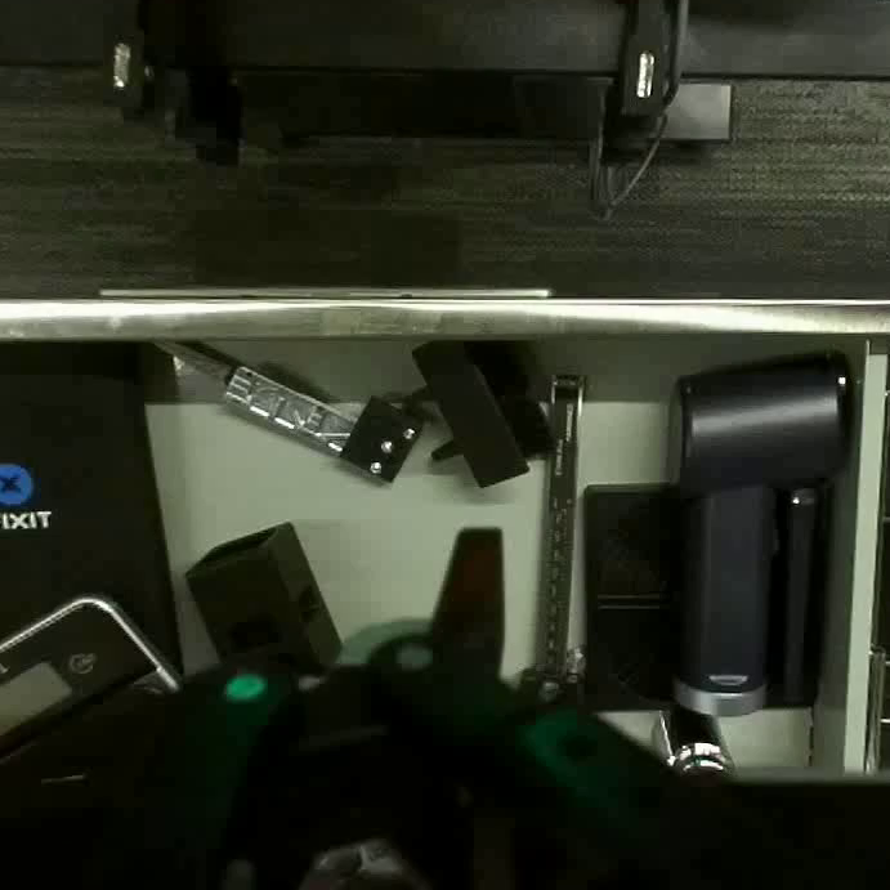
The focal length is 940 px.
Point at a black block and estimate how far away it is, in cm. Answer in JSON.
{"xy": [264, 602], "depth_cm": 45.9}
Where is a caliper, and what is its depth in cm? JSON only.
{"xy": [560, 531], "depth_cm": 50.0}
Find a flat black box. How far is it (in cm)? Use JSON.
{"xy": [12, 568], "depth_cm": 46.8}
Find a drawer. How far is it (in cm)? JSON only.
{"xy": [526, 320], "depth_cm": 41.4}
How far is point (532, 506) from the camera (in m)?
0.504
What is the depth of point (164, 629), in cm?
48.7
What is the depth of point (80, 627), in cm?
46.6
